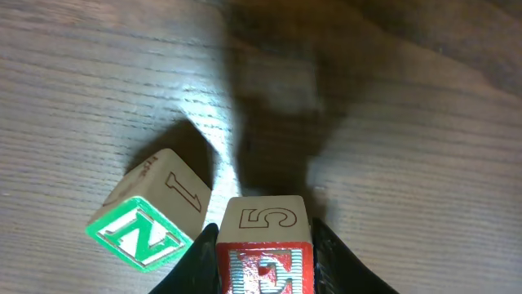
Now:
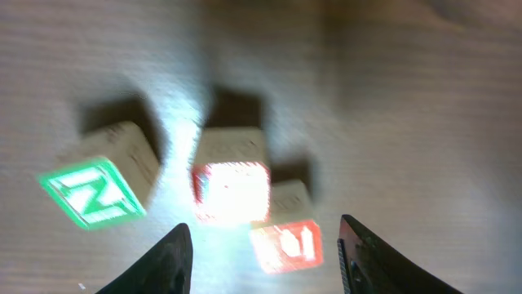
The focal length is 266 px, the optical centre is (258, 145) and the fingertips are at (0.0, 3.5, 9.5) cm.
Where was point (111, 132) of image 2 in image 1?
[147, 165]
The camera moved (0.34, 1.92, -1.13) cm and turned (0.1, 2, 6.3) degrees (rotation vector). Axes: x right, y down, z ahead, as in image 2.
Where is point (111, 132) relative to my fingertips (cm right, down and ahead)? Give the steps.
Match in image 1: (147, 165)
Lens distortion: small
Without the rotation = (147, 165) rotated by (-0.1, -2, -6.3) degrees = (139, 179)
Shift in y = 179 − 132 = 47 px
Pixels from centre = 179 − 145 = 34 px
Depth = (focal length × move down − pixels from centre × move ahead) / shift = (266 × 1.92 − 34 × (-1.13)) / 47 = (510.72 − (-38.42)) / 47 = 549.14 / 47 = 11.7 cm
Right of the camera = (x − centre x) × depth / focal length = (111 − 258) × 11.7 / 266 = -6.5 cm
Down from the camera = (y − centre y) × depth / focal length = (132 − 145) × 11.7 / 266 = -0.6 cm
Offset = (right, down, depth) − fingertips = (-6.5, -0.6, 11.7) − (0.0, 3.5, 9.5) = (-6.5, -4.1, 2.2) cm
Between the fingers? no
